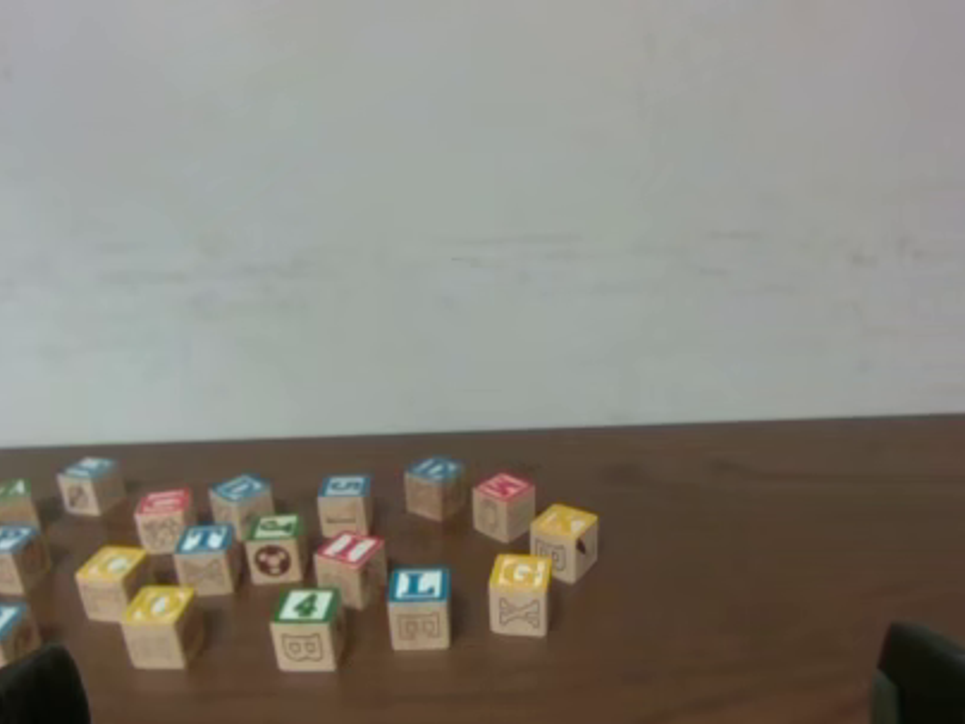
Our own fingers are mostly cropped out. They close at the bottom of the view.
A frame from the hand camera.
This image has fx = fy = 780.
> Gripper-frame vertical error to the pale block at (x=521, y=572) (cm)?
Down: 16.9 cm
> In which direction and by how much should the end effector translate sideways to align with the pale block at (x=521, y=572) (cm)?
Right: 2.9 cm
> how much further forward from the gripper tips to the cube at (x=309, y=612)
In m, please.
0.241 m
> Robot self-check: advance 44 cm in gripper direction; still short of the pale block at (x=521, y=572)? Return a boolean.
False
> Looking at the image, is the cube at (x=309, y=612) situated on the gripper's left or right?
Left
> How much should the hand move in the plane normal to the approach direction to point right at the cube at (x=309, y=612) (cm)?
Left: 7.8 cm, down: 17.4 cm
